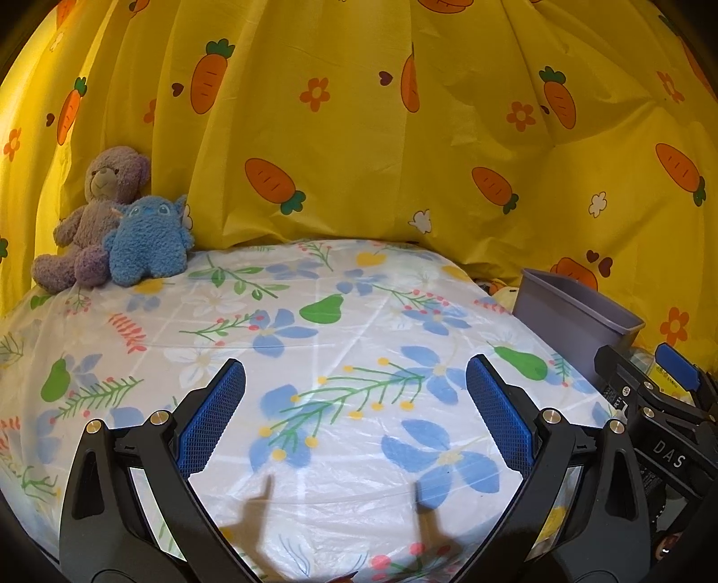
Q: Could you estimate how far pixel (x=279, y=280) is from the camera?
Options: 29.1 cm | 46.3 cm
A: 46.3 cm
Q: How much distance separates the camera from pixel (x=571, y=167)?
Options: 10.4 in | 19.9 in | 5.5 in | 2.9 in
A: 19.9 in
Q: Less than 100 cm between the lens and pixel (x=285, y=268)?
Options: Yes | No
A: Yes
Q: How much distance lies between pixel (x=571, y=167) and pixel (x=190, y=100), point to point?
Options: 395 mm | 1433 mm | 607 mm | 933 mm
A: 933 mm
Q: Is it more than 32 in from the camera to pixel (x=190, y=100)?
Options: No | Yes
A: No
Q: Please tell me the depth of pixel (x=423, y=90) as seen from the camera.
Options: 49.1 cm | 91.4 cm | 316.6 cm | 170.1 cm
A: 49.1 cm
